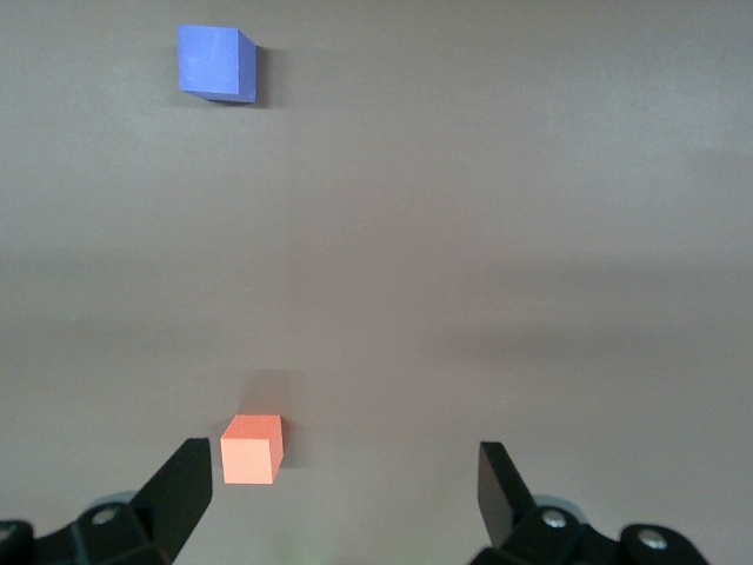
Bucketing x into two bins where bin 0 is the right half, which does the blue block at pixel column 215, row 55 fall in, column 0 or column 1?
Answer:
column 1
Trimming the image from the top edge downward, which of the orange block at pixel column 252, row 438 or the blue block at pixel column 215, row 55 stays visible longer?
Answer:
the orange block
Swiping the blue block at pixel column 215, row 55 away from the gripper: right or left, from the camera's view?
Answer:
left
